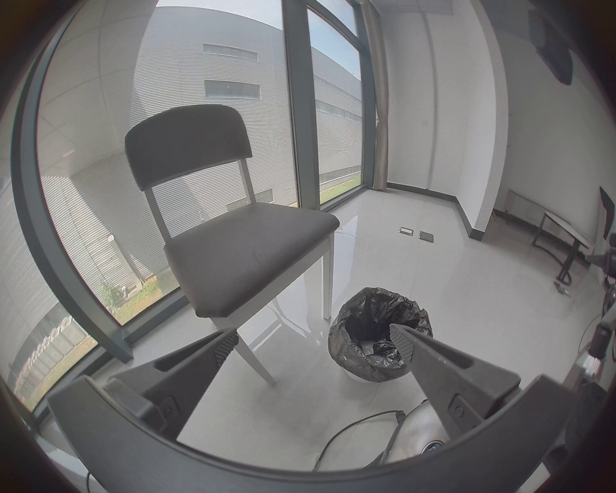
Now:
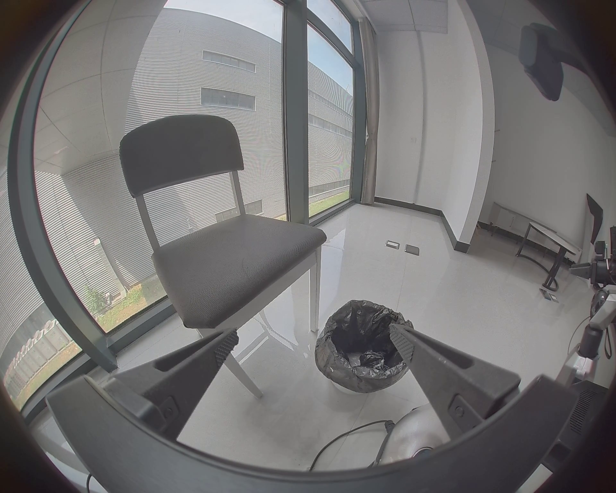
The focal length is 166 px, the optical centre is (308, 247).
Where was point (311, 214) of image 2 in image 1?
[322, 201]
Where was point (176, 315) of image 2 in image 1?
[189, 305]
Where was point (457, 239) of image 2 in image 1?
[472, 226]
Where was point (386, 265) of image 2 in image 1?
[399, 253]
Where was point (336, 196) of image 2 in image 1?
[348, 183]
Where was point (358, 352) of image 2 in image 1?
[372, 341]
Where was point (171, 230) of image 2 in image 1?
[182, 222]
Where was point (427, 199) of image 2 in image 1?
[441, 184]
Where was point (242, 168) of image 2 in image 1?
[250, 156]
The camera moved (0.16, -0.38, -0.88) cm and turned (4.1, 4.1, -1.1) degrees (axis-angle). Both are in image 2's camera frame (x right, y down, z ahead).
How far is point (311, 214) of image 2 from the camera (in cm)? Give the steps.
In image 1: (322, 201)
Lens distortion: small
With the camera's turn undone = (322, 201) rotated by (-4.1, -4.1, 1.1) degrees = (311, 214)
Disparity in x = 311 − 311 = 0 px, too small to triangulate
Depth ≈ 169.1 cm
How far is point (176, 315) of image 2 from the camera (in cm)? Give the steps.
In image 1: (189, 305)
Lens distortion: too large to triangulate
Depth ≈ 66.1 cm
